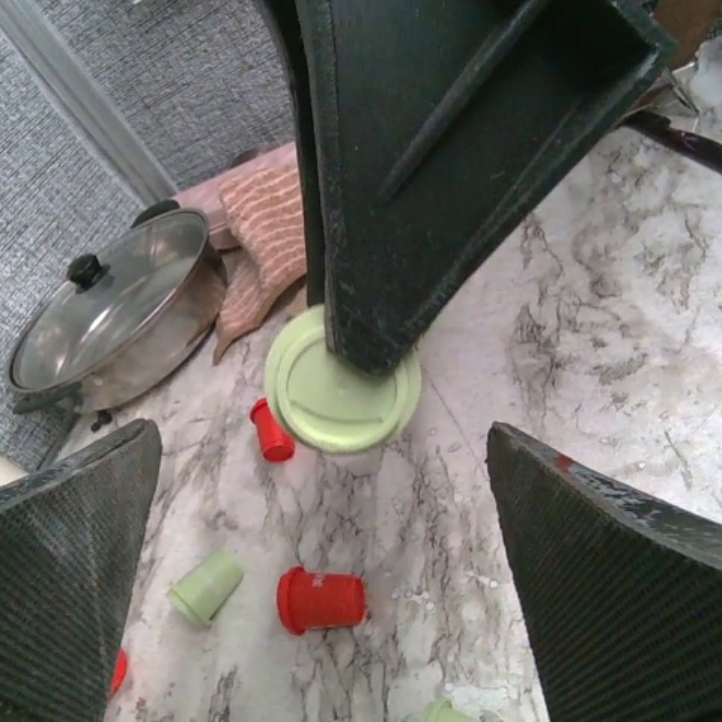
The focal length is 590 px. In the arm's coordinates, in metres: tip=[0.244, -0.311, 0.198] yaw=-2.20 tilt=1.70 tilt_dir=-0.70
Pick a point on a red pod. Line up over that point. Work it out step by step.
Red pod: at (313, 600)
Spot straight below the gripper: (302, 433)
Gap right in the picture ≈ -0.096 m
Gap up in the picture ≈ 0.051 m, after correcting for the viewing angle (in raw pixels, the point is below the landing spot)
Picture right, in the arm's axes = (cos(yaw), sin(yaw)) = (cos(-2.20), sin(-2.20)) = (-0.589, -0.808)
Picture up, in the arm's axes = (-sin(yaw), cos(yaw)) = (0.808, -0.589)
Move = gap right × picture right + gap up × picture up = -0.096 × (-0.589, -0.808) + 0.051 × (0.808, -0.589) = (0.098, 0.048) m
Goal = tip + move = (0.244, -0.311) + (0.098, 0.048) = (0.342, -0.263) m
Distance to move = √(0.098² + 0.048²) = 0.109 m
Lined up before the move (within 0.02 m)? 0.109 ≥ 0.02, so no
